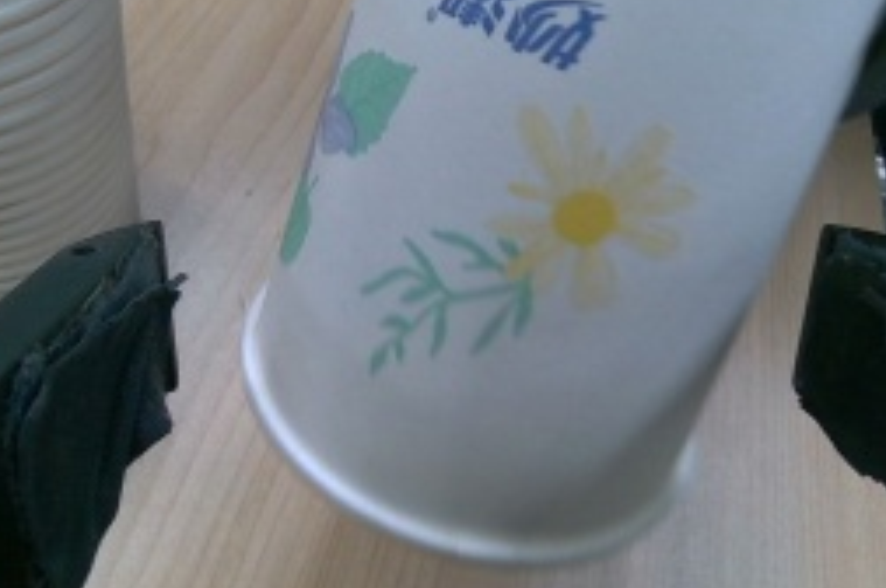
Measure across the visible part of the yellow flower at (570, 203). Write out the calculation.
Physical size ≈ 1.8 cm
Opposite edges: (508, 188), (675, 231)
Size in pixels = √((675 - 508)² + (231 - 188)²) = 172 px
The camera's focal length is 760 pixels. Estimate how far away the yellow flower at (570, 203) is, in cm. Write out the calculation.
Depth = focal length · physical size / size in pixels = 760 · 1.8 / 172 = 8.0 cm
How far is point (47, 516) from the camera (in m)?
0.073
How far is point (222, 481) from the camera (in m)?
0.183
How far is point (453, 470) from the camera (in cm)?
9.2
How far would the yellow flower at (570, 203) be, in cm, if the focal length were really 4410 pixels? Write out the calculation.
Depth = focal length · physical size / size in pixels = 4410 · 1.8 / 172 = 46.2 cm
